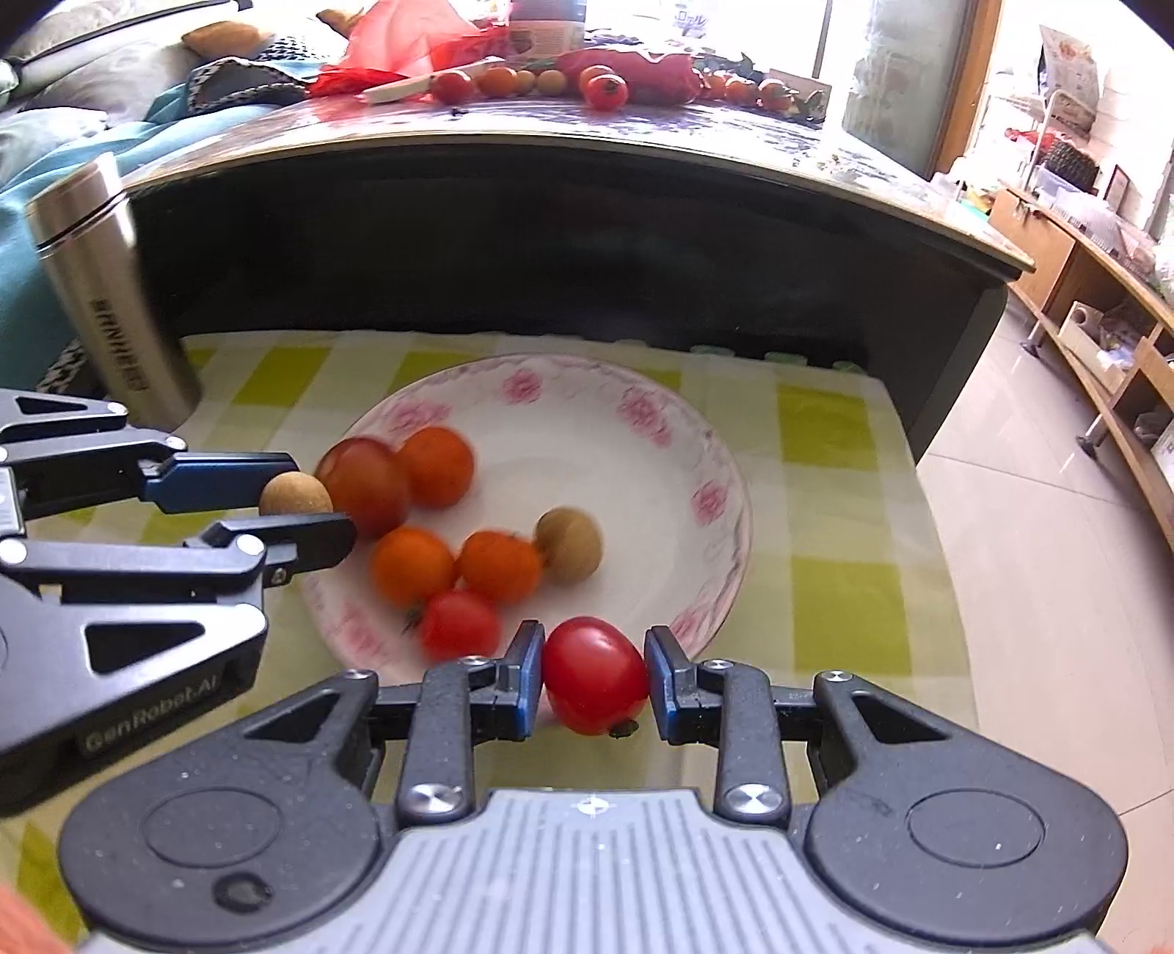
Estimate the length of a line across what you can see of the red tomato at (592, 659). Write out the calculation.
Actual span ≈ 2.9 cm
Endpoints: (584, 616), (606, 733)
Apparent span = √((606 - 584)² + (733 - 616)²) = 119 px
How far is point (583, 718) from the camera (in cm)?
12.0
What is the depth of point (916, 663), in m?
0.20
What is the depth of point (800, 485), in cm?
25.2
